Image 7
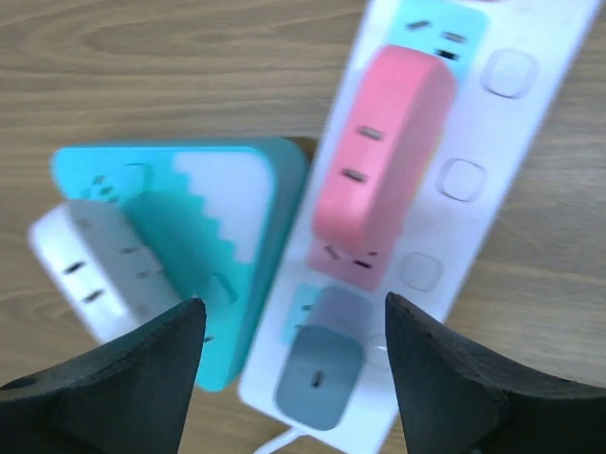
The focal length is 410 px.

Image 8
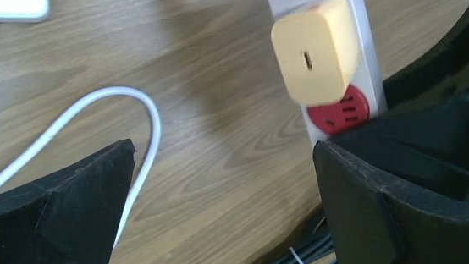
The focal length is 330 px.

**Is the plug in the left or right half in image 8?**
right

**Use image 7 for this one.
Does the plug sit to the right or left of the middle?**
left

